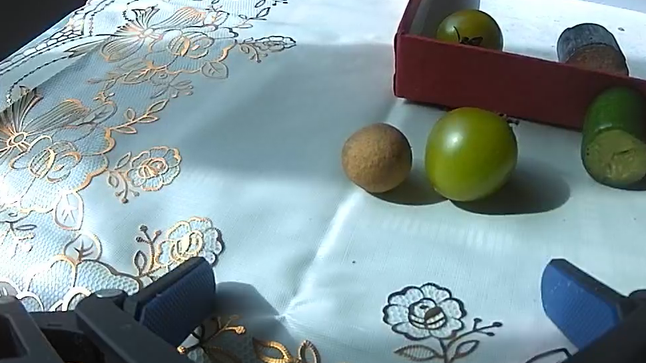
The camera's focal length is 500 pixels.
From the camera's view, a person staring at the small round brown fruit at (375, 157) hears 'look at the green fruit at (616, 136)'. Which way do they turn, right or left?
right

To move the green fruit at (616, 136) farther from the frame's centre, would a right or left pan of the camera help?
left

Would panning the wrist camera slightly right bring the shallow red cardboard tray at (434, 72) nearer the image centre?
yes

